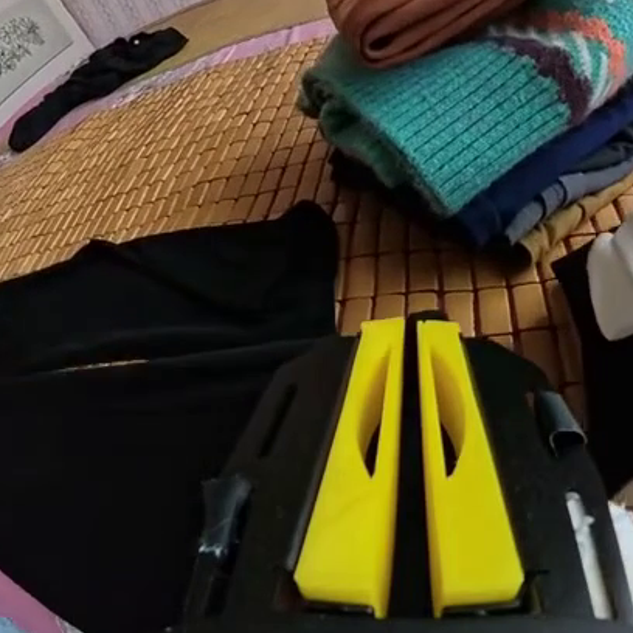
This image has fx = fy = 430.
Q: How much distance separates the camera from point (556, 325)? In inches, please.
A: 9.4 inches
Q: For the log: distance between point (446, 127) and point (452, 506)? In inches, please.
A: 7.9 inches
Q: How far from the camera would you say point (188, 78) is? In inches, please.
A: 31.1 inches
